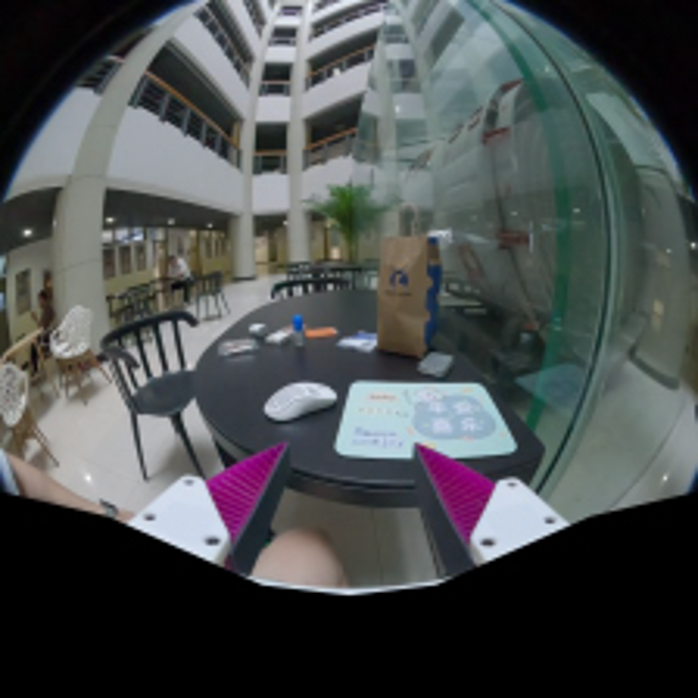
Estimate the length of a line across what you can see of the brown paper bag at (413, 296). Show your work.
True size ≈ 14.1 cm
Endpoints: (378, 296), (437, 296)
Size in the image = 437 − 378 = 59 px
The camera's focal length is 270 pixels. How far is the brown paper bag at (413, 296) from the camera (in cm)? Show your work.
Depth = focal length × true size ÷ size in the image = 270 × 14.1 ÷ 59 = 64.5 cm
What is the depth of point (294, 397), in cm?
43.4
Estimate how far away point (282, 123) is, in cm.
557.2
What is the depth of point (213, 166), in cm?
491.7
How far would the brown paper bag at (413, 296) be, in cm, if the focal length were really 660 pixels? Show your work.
Depth = focal length × true size ÷ size in the image = 660 × 14.1 ÷ 59 = 157.7 cm
